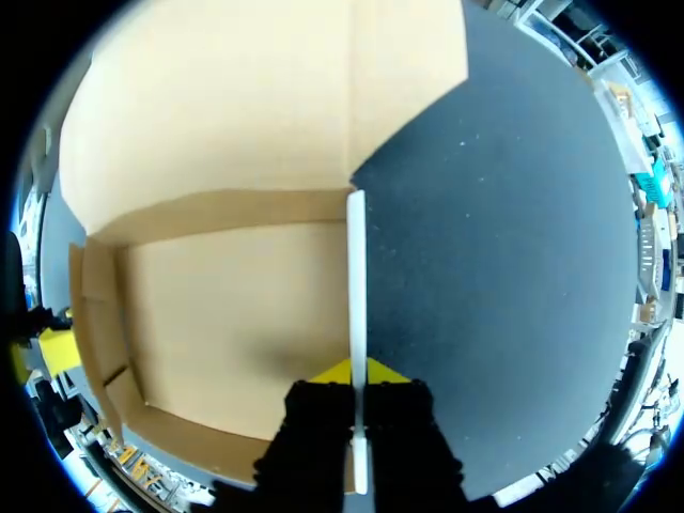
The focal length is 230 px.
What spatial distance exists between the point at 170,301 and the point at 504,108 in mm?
265

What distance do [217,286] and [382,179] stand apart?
103 mm

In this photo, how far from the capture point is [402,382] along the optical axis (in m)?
0.08

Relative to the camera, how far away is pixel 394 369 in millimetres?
111

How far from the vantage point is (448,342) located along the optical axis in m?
0.11

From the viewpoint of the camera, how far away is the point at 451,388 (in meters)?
0.11

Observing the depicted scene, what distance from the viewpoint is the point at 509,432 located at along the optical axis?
0.395 ft

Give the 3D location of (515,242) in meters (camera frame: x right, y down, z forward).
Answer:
(0.097, -0.019, 0.111)

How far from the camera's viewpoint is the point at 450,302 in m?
0.11

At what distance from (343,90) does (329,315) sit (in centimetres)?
13.3

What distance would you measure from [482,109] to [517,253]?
10.3 centimetres

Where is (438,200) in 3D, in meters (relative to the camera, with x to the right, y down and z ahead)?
(0.043, -0.038, 0.108)

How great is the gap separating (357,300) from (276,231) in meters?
0.06

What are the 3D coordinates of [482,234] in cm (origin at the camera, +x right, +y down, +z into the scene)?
(7.0, -2.2, 11.0)

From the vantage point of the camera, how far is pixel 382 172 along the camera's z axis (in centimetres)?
10.6

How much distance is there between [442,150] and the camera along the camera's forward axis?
0.11 m

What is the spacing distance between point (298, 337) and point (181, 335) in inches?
2.95

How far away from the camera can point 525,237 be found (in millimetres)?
112
